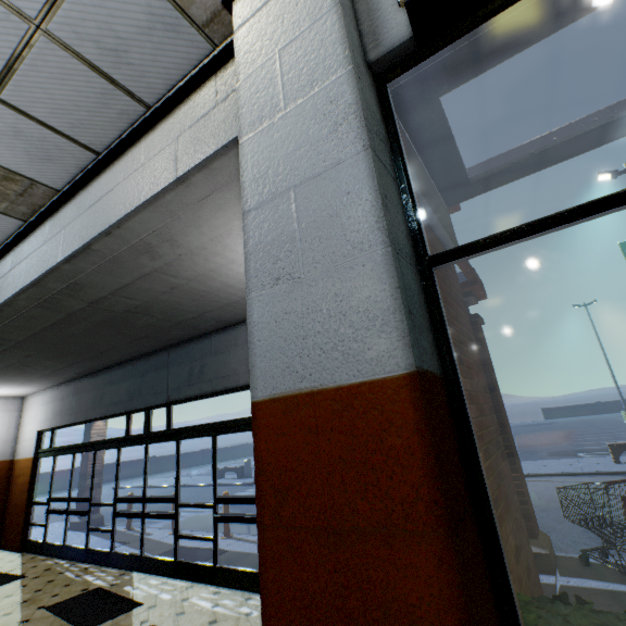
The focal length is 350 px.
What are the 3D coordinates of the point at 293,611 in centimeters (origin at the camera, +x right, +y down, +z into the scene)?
(-6, 97, 116)

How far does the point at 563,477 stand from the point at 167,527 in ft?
39.1

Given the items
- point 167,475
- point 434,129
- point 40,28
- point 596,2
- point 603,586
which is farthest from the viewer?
point 167,475

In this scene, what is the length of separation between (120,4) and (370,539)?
346cm

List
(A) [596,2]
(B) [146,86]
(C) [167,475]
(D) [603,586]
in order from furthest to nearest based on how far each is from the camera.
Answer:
1. (C) [167,475]
2. (D) [603,586]
3. (B) [146,86]
4. (A) [596,2]

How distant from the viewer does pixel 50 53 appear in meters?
2.62

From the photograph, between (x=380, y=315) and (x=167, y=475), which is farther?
(x=167, y=475)

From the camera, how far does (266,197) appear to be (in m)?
1.65

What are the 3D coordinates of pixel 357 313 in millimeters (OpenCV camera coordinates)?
(159, 0, 1249)

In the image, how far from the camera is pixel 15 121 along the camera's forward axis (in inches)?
123

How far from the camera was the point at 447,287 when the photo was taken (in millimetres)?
3555

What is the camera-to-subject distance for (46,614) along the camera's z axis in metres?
5.21

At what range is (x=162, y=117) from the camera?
2945mm

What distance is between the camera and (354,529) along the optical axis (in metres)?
1.10

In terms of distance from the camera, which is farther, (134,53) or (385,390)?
(134,53)

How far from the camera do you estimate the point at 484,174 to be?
2780 mm

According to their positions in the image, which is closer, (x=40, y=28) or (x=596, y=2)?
(x=596, y=2)

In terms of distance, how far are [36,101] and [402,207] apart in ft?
11.2

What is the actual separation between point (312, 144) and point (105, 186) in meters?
2.73

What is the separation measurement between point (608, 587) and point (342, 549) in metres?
5.10

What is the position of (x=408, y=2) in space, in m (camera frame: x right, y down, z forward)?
(0.44, -1.42, 1.55)

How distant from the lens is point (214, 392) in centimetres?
631

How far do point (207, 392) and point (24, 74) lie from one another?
4.92 m
